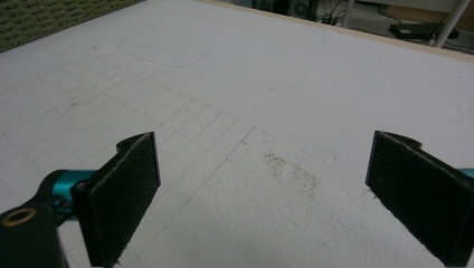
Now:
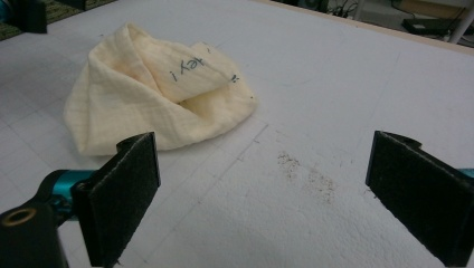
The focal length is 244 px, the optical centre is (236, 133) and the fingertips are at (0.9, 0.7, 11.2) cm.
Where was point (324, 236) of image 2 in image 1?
[308, 227]
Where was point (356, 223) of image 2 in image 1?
[337, 215]
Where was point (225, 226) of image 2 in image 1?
[214, 222]
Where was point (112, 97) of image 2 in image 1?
[104, 103]
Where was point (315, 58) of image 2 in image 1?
[300, 63]
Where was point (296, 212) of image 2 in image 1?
[282, 207]
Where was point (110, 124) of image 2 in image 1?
[101, 128]
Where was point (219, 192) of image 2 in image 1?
[209, 191]
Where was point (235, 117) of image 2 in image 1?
[223, 120]
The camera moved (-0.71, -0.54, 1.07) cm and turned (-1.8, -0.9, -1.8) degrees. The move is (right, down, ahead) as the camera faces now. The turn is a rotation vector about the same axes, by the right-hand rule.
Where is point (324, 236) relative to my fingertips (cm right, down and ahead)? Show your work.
Match in image 1: (308, 227)
Lens distortion: small
With the camera's turn undone = (308, 227) rotated by (1.8, 0.9, 1.8) degrees = (308, 221)
Shift in x = 308 - 324 = -16 px
Pixels from centre = 308 - 236 = 72 px
Depth = (focal length × move right - pixels from centre × move ahead) / shift = (244 × (-0.71) - 72 × 1.07) / (-16) = (-173.24 - 77.04) / (-16) = -250.28 / (-16) = 15.6 cm
Right of the camera = (x - centre x) × depth / focal length = (324 - 236) × 15.6 / 244 = 5.6 cm
Down from the camera = (y - centre y) × depth / focal length = (236 - 133) × 15.6 / 244 = 6.6 cm
Offset = (right, down, depth) - fingertips = (5.6, 6.6, 15.6) - (0.9, 0.7, 11.2) = (4.7, 5.9, 4.4) cm
If I closed now, would that point be between the fingertips? no
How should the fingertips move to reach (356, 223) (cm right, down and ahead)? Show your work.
Match in image 1: (337, 215)
Lens distortion: small
With the camera's turn undone = (337, 215) rotated by (1.8, 0.9, 1.8) degrees = (338, 210)
Shift in x = 338 - 356 = -18 px
Pixels from centre = 338 - 236 = 102 px
Depth = (focal length × move right - pixels from centre × move ahead) / shift = (244 × (-0.71) - 102 × 1.07) / (-18) = (-173.24 - 109.14) / (-18) = -282.38 / (-18) = 15.7 cm
Right of the camera = (x - centre x) × depth / focal length = (356 - 236) × 15.7 / 244 = 7.7 cm
Down from the camera = (y - centre y) × depth / focal length = (223 - 133) × 15.7 / 244 = 5.8 cm
Offset = (right, down, depth) - fingertips = (7.7, 5.8, 15.7) - (0.9, 0.7, 11.2) = (6.8, 5.1, 4.5) cm
If I closed now, would that point be between the fingertips? no
